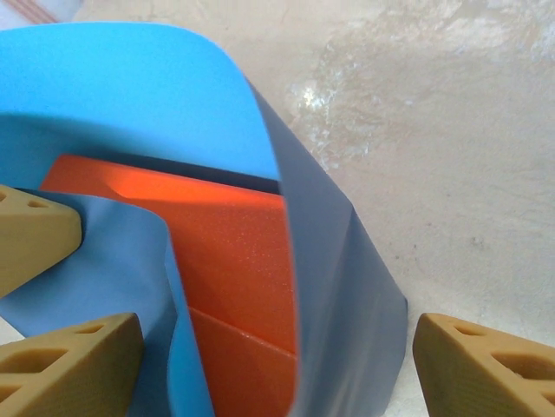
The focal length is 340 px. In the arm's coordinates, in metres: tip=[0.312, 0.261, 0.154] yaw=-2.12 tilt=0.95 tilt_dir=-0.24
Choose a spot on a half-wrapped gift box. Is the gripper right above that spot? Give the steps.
Half-wrapped gift box: at (243, 252)
Where the gripper would land: (277, 329)
Offset right in the picture ≈ -0.009 m
Offset up in the picture ≈ 0.022 m
Picture right, in the arm's axes = (cos(yaw), sin(yaw)) = (cos(-2.12), sin(-2.12)) = (-0.522, -0.853)
Picture up, in the arm's axes = (-sin(yaw), cos(yaw)) = (0.853, -0.522)
Move = offset right × picture right + offset up × picture up = -0.009 × (-0.522, -0.853) + 0.022 × (0.853, -0.522) = (0.023, -0.004) m
New position = tip + move = (0.312, 0.261) + (0.023, -0.004) = (0.335, 0.257) m
Distance to move = √(0.023² + (-0.004)²) = 0.023 m
Lined up (within 0.02 m)? 0.023 ≥ 0.02, so no
